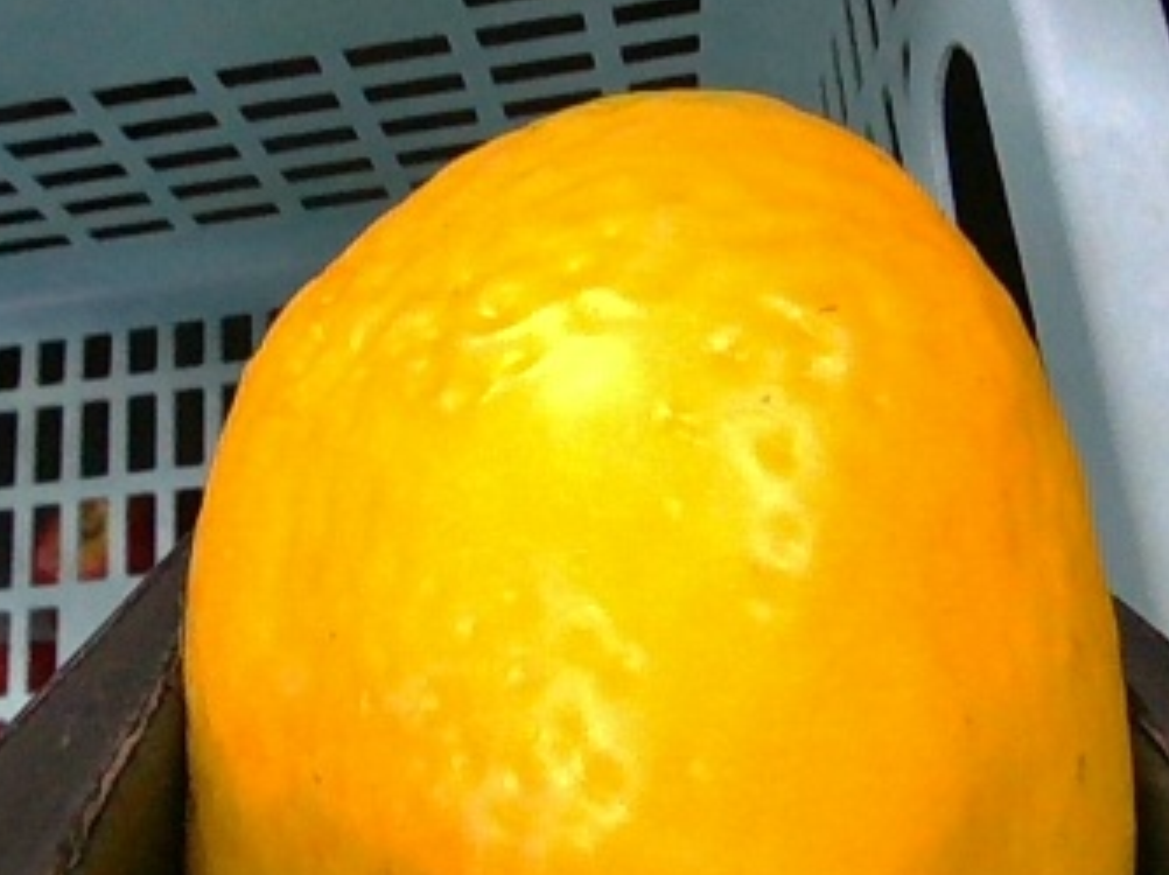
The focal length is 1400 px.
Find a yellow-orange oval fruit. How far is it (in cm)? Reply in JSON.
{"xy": [656, 691], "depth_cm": 6.2}
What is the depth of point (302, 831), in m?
0.07
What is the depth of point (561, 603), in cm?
6.4
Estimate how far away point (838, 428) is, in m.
0.07
